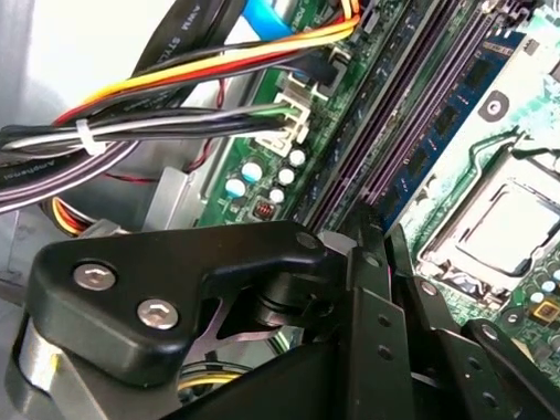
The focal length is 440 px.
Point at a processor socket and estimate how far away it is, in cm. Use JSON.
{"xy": [521, 207], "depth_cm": 18.1}
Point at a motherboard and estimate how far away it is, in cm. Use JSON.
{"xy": [526, 148], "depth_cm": 17.3}
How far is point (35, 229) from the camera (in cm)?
15.7
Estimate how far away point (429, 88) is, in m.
0.156
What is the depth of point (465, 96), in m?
0.153
